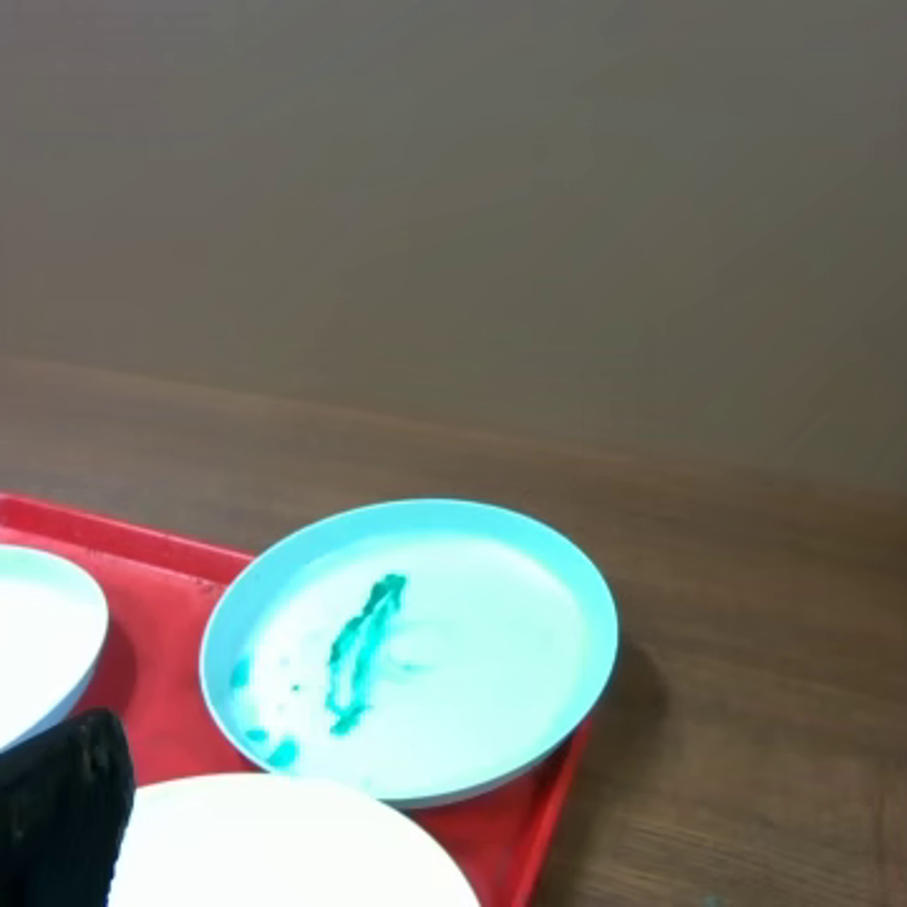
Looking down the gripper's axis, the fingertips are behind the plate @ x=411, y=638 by 0.245 metres.
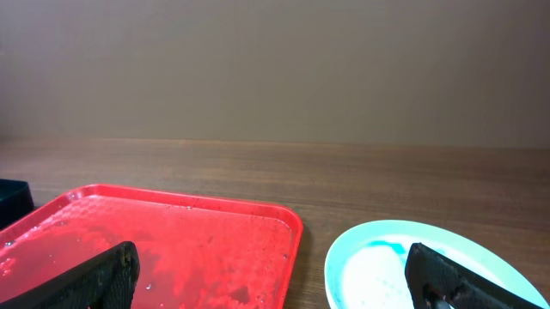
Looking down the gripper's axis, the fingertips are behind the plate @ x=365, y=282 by 0.134 metres.
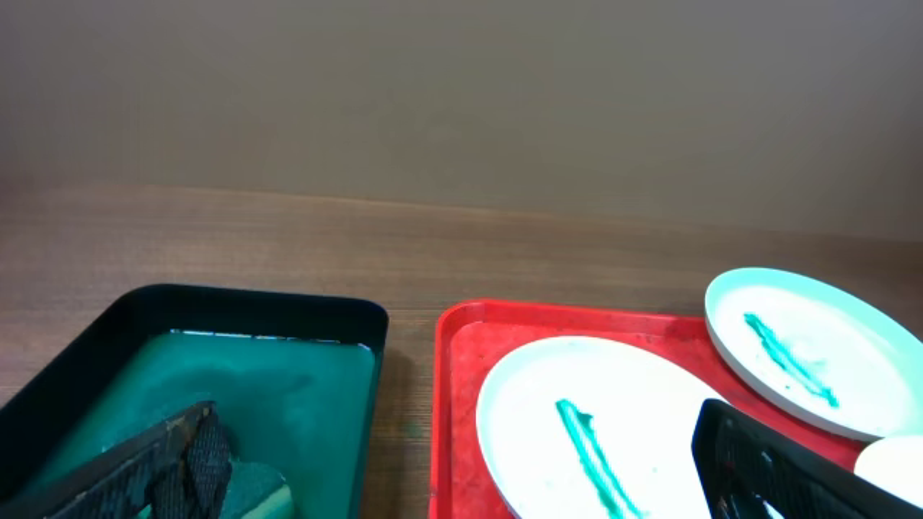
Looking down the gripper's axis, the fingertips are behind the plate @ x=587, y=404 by 0.184 metres.
